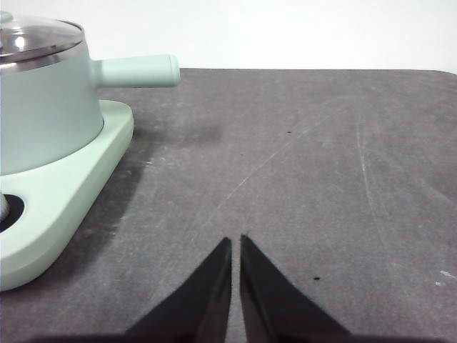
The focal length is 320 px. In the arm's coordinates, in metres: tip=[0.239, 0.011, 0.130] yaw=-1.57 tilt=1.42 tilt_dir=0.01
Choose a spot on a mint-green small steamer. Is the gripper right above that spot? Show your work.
Mint-green small steamer: at (43, 108)
Going straight down, the gripper lands: below the picture
Gap right in the picture ≈ -0.152 m
Gap up in the picture ≈ 0.156 m
Picture right, in the arm's axes = (cos(yaw), sin(yaw)) = (cos(-1.57), sin(-1.57)) = (0.001, -1.000)
Picture up, in the arm's axes = (-sin(yaw), cos(yaw)) = (1.000, 0.001)
Move = gap right · picture right + gap up · picture up = -0.152 · (0.001, -1.000) + 0.156 · (1.000, 0.001) = (0.156, 0.152) m
Target = tip + move = (0.239, 0.011) + (0.156, 0.152) = (0.395, 0.163) m
Distance to move = √(0.156² + 0.152²) = 0.218 m
Lined up (within 0.02 m)? 0.218 ≥ 0.02, so no
